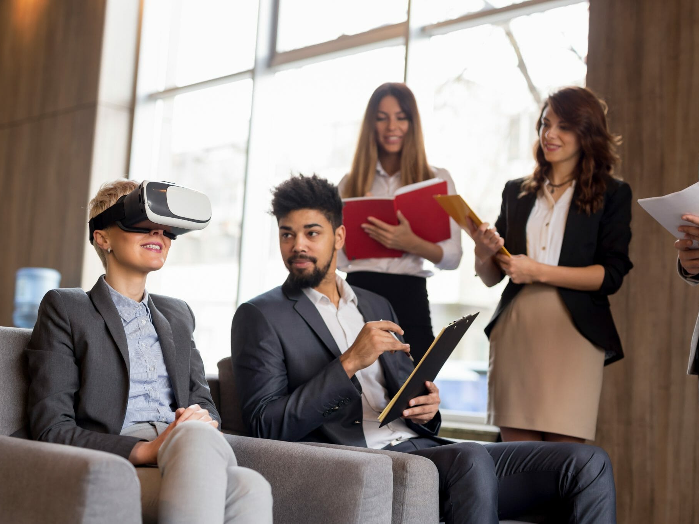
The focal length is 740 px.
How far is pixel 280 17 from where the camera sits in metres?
5.43

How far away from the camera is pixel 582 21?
13.0ft

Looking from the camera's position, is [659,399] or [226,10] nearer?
[659,399]

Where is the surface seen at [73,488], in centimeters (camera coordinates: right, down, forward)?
(-46, 38, 125)

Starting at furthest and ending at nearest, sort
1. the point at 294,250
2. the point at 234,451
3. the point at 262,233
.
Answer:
the point at 262,233 > the point at 294,250 > the point at 234,451

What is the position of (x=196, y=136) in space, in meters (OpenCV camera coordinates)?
(-1.21, -0.99, 5.84)

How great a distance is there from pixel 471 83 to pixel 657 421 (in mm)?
2181

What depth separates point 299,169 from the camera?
520 centimetres

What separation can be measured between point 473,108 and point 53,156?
3.80 meters

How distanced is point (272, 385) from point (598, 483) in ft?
3.00

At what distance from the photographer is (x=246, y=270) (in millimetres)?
5175

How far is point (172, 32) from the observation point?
20.3 ft

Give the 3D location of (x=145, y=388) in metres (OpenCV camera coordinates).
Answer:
(-0.53, 0.33, 1.91)

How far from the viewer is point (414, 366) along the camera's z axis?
257cm

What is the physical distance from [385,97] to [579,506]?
1710 millimetres

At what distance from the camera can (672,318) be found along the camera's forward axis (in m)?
3.22

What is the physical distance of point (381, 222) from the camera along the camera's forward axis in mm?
2751

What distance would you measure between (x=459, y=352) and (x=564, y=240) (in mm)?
1808

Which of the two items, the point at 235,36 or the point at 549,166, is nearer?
the point at 549,166

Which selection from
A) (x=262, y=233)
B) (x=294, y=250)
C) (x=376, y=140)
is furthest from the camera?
(x=262, y=233)

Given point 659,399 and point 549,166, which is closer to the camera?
point 549,166

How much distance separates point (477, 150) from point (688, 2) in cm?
135

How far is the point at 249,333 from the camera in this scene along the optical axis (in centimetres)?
215
